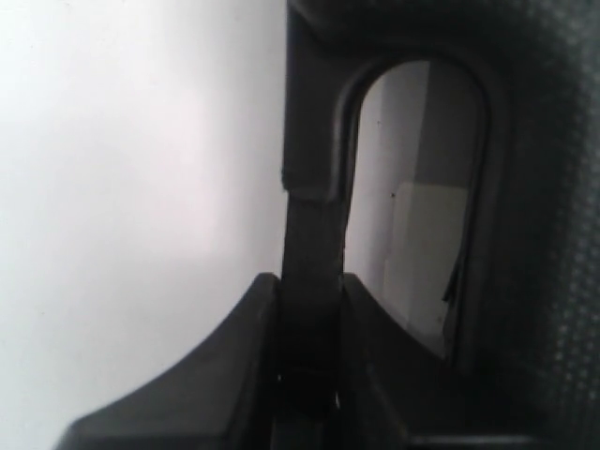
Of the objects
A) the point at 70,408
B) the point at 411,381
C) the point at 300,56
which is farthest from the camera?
the point at 70,408

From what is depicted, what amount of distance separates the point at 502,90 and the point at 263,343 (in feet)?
0.207

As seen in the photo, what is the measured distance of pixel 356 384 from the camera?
0.084 meters

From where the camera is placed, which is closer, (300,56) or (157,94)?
(300,56)

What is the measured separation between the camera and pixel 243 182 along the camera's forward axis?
135 millimetres

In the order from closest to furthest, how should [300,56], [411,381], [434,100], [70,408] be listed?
[411,381] → [300,56] → [434,100] → [70,408]

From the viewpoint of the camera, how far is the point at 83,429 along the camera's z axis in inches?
2.09

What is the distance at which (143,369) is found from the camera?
0.513ft

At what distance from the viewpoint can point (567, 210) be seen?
0.074 meters

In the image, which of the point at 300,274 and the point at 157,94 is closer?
the point at 300,274

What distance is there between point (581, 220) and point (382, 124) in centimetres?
6.6

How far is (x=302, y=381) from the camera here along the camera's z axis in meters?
0.107

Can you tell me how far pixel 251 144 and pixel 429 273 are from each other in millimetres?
64

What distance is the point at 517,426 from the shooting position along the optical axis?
53mm

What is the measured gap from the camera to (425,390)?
6.5 centimetres

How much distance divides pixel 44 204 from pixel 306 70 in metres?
0.104

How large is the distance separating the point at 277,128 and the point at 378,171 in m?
0.031

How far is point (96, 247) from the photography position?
0.150 m

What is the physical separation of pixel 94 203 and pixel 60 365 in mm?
63

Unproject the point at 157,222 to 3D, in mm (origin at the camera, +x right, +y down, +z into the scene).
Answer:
(-43, 5, 143)

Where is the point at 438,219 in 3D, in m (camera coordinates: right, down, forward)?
(0.039, 0.004, 0.131)

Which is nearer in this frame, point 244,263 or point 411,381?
point 411,381

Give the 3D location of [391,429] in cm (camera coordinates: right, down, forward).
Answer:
(1.1, 2.7, 5.6)
